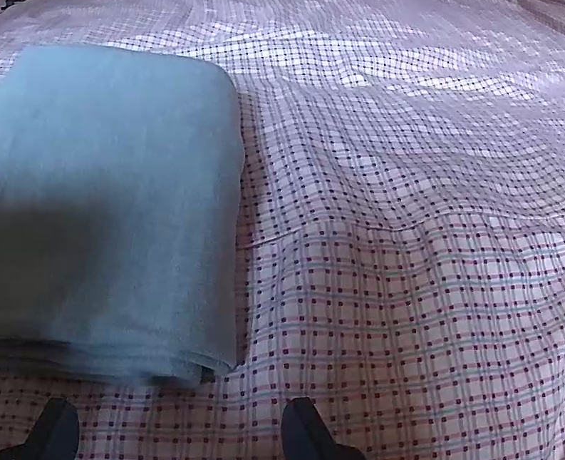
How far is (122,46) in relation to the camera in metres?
0.389

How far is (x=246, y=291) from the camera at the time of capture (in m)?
0.180

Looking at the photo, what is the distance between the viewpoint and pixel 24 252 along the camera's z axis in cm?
15.2

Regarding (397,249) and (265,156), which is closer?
(397,249)

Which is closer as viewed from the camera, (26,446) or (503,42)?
(26,446)

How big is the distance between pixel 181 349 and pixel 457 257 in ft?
0.411

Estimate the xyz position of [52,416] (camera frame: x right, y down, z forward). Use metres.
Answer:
(-0.053, 0.043, 0.086)

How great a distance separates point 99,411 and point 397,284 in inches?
5.16

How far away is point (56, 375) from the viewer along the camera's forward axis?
0.150m

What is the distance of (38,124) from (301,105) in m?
0.160

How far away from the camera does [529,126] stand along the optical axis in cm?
28.0

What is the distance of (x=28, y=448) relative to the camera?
7.2 cm

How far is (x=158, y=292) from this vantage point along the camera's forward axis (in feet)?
0.489

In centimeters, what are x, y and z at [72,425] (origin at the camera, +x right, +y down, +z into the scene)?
(-5.1, 4.8, 9.2)

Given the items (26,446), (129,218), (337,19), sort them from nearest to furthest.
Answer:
1. (26,446)
2. (129,218)
3. (337,19)

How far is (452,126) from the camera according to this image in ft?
0.905

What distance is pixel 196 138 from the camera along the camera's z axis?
0.635ft

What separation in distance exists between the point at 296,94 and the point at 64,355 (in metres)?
0.225

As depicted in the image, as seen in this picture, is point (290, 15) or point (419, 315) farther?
point (290, 15)

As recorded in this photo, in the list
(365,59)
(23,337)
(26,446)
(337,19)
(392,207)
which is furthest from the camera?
(337,19)

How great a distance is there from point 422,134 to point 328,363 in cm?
16.9

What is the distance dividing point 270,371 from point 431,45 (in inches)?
14.85

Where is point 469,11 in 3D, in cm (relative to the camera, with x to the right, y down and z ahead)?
(30.8, -34.4, 58.3)
